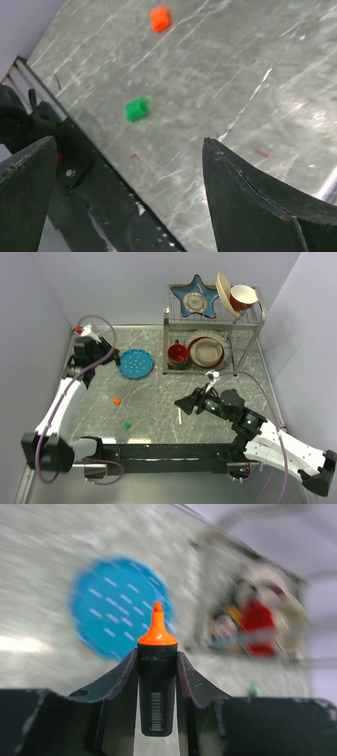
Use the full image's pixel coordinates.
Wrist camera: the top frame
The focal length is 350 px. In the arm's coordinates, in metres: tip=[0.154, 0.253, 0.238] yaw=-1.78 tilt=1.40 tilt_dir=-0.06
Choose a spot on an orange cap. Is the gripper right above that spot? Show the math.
Orange cap: at (159, 17)
Going straight down, the gripper lands at: (303, 214)
Error right in the picture: about -0.140 m
Error up in the picture: about 0.287 m
Picture right, in the arm's axes = (cos(yaw), sin(yaw)) = (cos(-1.78), sin(-1.78)) = (-0.208, -0.978)
Picture up, in the arm's axes = (-sin(yaw), cos(yaw)) = (0.978, -0.208)
Move = error right * picture right + error up * picture up = -0.140 * (-0.208, -0.978) + 0.287 * (0.978, -0.208) = (0.310, 0.077) m
Target = tip + move = (0.154, 0.253) + (0.310, 0.077) = (0.464, 0.330) m
Distance to move = sqrt(0.310^2 + 0.077^2) = 0.319 m
Lined up (within 0.02 m)? 0.319 >= 0.02, so no
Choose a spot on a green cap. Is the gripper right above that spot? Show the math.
Green cap: at (135, 108)
Going straight down, the gripper lands at: (303, 214)
Error right in the picture: about -0.184 m
Error up in the picture: about 0.155 m
Picture right, in the arm's axes = (cos(yaw), sin(yaw)) = (cos(-1.78), sin(-1.78)) = (-0.208, -0.978)
Picture up, in the arm's axes = (-sin(yaw), cos(yaw)) = (0.978, -0.208)
Move = error right * picture right + error up * picture up = -0.184 * (-0.208, -0.978) + 0.155 * (0.978, -0.208) = (0.190, 0.148) m
Target = tip + move = (0.154, 0.253) + (0.190, 0.148) = (0.344, 0.401) m
Distance to move = sqrt(0.190^2 + 0.148^2) = 0.241 m
Lined up (within 0.02 m)? 0.241 >= 0.02, so no
